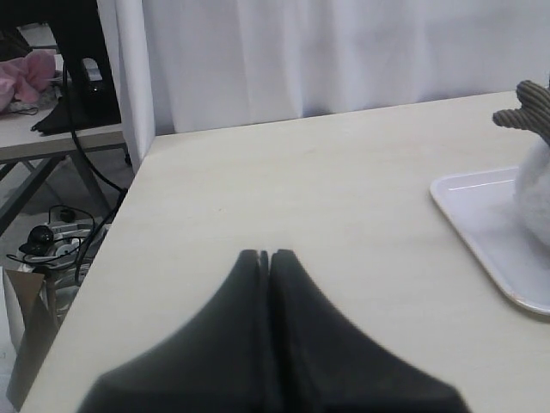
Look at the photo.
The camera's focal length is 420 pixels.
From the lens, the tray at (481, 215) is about 43.3 cm away.
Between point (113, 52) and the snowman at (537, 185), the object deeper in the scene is point (113, 52).
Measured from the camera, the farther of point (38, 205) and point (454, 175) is point (38, 205).
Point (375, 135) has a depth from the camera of 61.4 cm.
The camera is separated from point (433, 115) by 64.2 cm.
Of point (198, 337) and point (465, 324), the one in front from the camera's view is point (198, 337).
